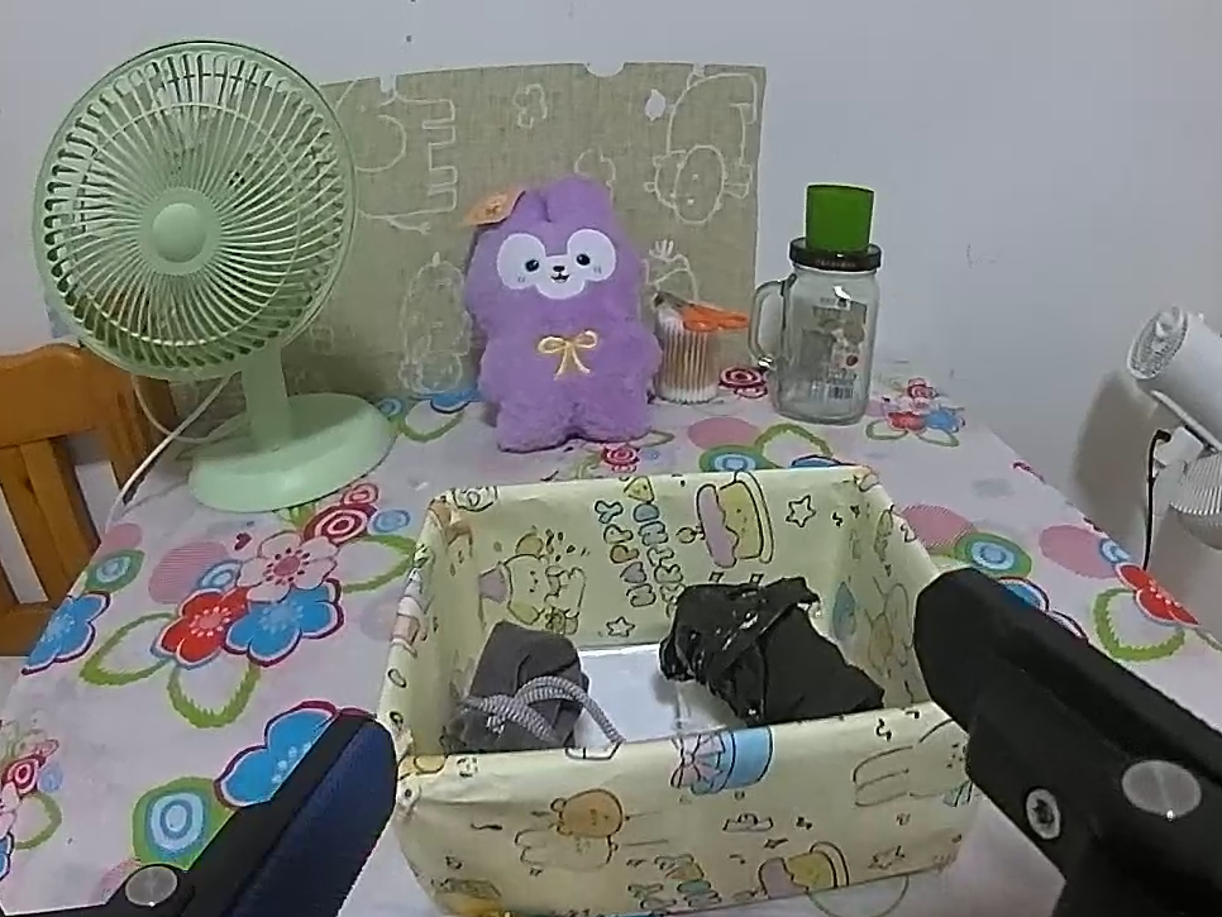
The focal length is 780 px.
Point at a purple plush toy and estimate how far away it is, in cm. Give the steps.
Pixel: (569, 354)
Endpoints: (478, 328), (639, 302)
Size in pixels = √((639 − 478)² + (328 − 302)²) = 163 px
True size ≈ 12.4 cm
Distance from the camera = focal length × true size ÷ size in pixels = 780 × 12.4 ÷ 163 = 59.3 cm
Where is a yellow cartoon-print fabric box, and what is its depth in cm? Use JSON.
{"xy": [690, 822], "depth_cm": 21.8}
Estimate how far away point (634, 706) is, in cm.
33.6
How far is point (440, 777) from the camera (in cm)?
19.1
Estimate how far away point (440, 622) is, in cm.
27.5
